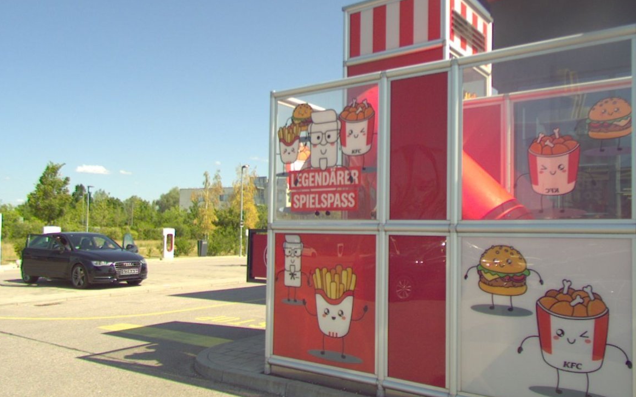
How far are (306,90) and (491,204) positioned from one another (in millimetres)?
1875

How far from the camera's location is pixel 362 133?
4.52 meters

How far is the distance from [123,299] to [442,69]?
9752 mm

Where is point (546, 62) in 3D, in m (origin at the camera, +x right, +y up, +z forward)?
(1.60, 0.92, 3.82)

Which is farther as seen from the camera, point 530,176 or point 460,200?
point 530,176

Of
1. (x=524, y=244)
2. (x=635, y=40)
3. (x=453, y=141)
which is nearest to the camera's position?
(x=635, y=40)

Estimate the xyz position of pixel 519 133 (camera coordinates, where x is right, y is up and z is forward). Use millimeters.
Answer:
(1797, 561, 4862)

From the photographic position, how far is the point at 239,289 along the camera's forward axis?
1375 centimetres

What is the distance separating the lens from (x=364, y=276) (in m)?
4.35

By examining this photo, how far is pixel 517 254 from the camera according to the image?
12.1 feet

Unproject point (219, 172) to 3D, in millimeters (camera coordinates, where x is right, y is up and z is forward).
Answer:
(-11563, 3018, 64982)

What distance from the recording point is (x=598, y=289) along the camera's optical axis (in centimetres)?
335

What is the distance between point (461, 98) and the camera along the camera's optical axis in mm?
3951

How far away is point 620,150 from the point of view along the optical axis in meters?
4.40

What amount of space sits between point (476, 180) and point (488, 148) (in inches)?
10.7

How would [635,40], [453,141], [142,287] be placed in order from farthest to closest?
[142,287]
[453,141]
[635,40]

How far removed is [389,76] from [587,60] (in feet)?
4.73

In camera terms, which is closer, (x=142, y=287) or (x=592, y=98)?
(x=592, y=98)

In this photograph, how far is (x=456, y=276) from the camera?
3.87 m

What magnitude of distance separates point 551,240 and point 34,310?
31.5ft

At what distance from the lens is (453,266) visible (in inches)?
154

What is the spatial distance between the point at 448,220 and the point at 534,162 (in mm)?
1291

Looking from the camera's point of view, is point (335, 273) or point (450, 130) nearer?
point (450, 130)
